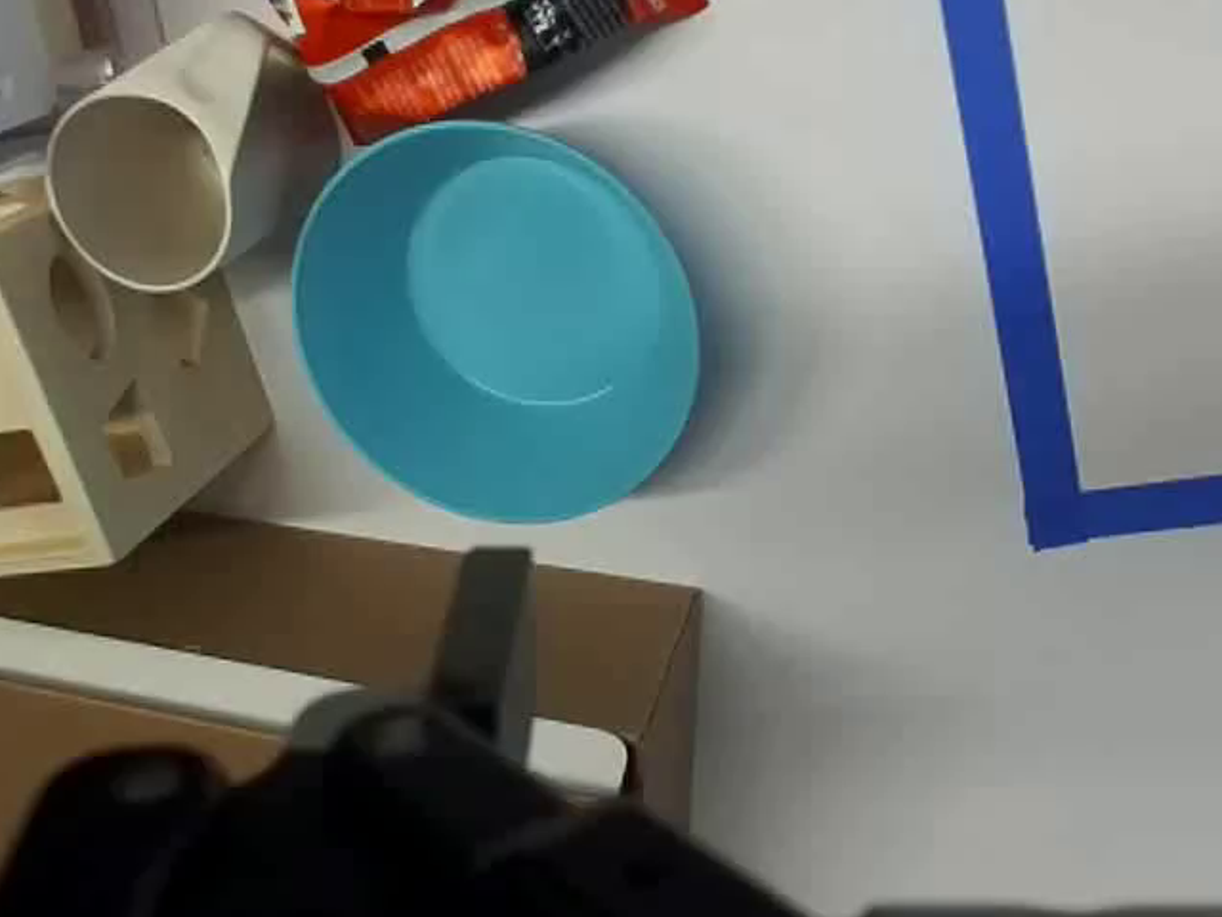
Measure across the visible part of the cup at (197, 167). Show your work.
Physical span ~ 7.8 cm
Edges: (132, 67), (250, 248)
Apparent span = sqrt((250 - 132)**2 + (248 - 67)**2) = 216 px
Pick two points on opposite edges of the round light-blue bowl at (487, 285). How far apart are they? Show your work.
Physical span ~ 17.2 cm
Edges: (495, 125), (495, 520)
Apparent span = 520 - 125 = 395 px
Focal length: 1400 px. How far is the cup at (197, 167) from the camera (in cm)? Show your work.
Distance = focal length * physical span / apparent span = 1400 * 7.8 / 216 = 50.6 cm
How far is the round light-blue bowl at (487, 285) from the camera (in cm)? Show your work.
Distance = focal length * physical span / apparent span = 1400 * 17.2 / 395 = 61.0 cm
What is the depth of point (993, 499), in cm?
62.8
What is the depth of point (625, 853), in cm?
9.4
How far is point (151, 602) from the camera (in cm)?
64.8
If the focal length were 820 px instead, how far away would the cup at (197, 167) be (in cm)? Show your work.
Distance = focal length * physical span / apparent span = 820 * 7.8 / 216 = 29.6 cm
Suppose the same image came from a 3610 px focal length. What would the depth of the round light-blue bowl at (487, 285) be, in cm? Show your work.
Distance = focal length * physical span / apparent span = 3610 * 17.2 / 395 = 157.2 cm
